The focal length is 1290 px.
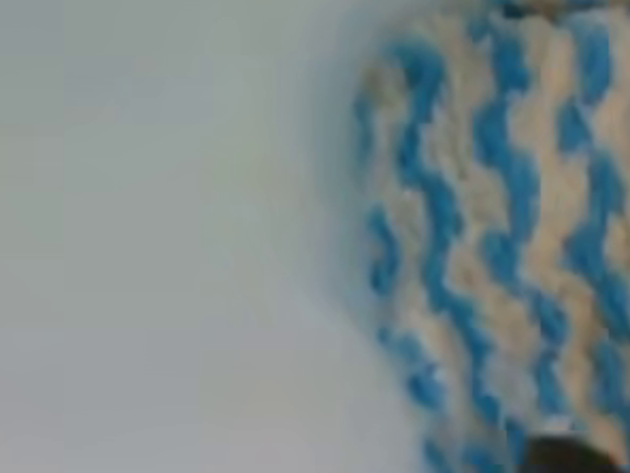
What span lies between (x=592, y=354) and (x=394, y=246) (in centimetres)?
3.8

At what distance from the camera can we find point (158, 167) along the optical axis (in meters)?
0.24

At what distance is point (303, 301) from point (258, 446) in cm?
2.8

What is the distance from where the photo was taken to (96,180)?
0.794 feet

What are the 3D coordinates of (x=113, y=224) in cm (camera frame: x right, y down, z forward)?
(-3.8, -0.2, 24.2)

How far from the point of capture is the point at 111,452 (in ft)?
0.80

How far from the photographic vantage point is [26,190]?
243 millimetres

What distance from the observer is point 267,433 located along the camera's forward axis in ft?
0.79

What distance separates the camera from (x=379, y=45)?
23.7 centimetres

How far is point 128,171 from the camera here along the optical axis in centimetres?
24.2

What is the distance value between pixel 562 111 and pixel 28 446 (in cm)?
11.6

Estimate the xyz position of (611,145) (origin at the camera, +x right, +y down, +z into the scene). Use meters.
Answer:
(0.051, -0.016, 0.229)

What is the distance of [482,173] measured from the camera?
0.23m

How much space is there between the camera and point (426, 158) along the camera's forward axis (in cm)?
23.2

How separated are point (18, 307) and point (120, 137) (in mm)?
38

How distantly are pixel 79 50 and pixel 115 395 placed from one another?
0.07 meters

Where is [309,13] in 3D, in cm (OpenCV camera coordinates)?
(-0.1, -4.1, 23.7)

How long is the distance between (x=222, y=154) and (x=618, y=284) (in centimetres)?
7.3
